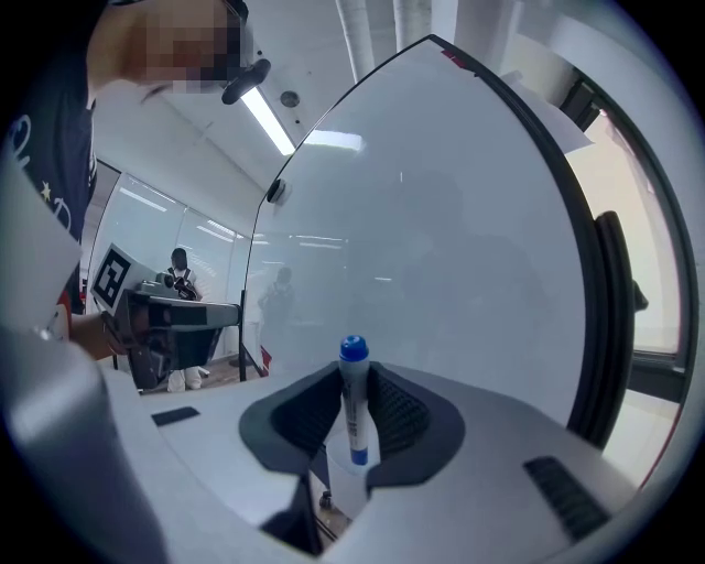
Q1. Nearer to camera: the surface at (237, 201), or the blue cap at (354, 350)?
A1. blue cap at (354, 350)

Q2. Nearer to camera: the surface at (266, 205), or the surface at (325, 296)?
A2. surface at (325, 296)

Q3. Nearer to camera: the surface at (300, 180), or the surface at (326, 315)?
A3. surface at (326, 315)

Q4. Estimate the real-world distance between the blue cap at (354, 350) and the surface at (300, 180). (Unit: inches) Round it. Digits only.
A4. 21

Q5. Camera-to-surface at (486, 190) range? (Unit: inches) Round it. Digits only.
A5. 4

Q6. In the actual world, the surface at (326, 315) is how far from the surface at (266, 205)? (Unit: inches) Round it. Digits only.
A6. 33

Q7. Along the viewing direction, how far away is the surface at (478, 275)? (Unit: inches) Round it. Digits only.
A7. 5

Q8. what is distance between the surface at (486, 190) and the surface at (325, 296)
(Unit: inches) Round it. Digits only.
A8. 10

